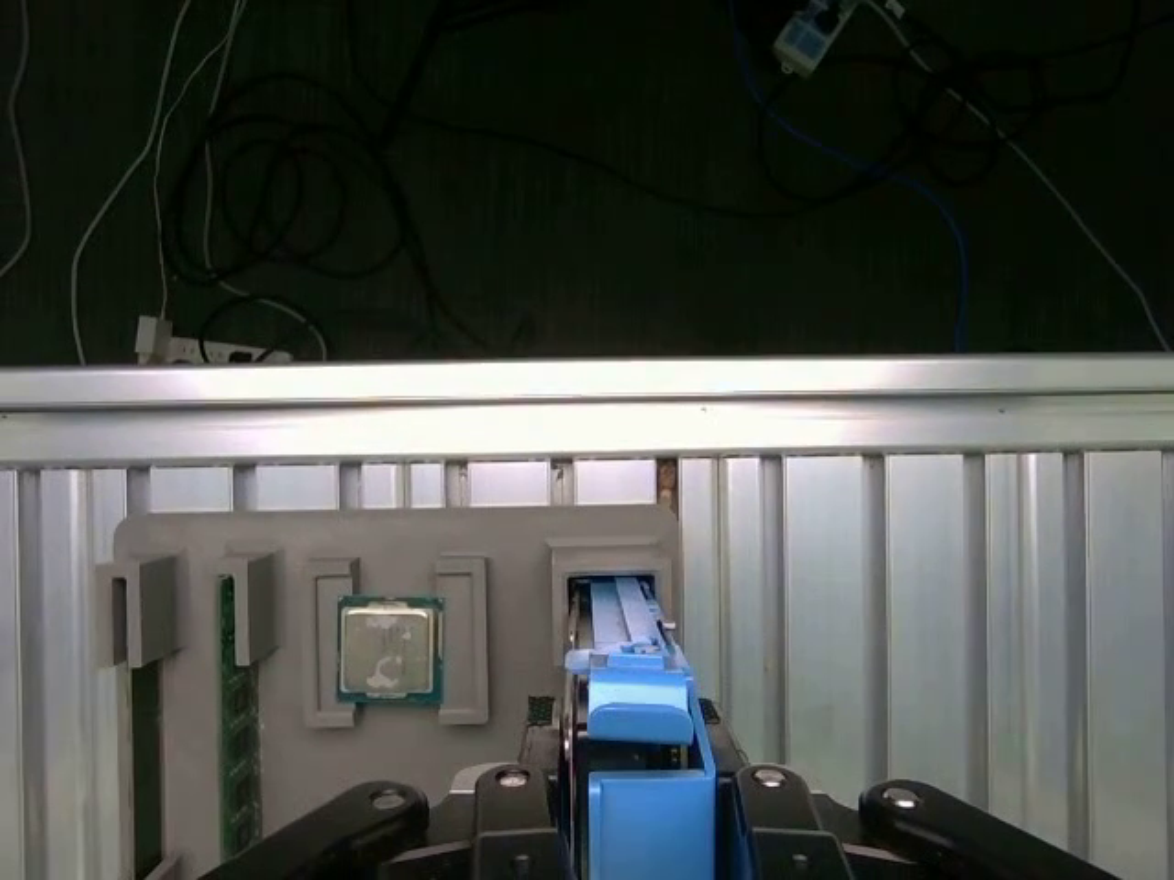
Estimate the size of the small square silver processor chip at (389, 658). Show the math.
Actual size ≈ 3.6 cm
Opposite edges: (389, 600), (389, 701)
Apparent size = 701 − 600 = 101 px
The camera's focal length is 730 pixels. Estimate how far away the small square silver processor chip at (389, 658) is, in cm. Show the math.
Depth = focal length × actual size ÷ apparent size = 730 × 3.6 ÷ 101 = 26.0 cm
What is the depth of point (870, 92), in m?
1.124
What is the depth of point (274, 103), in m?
1.107
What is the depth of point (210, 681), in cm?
26.2
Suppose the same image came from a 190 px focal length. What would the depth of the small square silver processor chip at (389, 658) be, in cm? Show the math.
Depth = focal length × actual size ÷ apparent size = 190 × 3.6 ÷ 101 = 6.8 cm
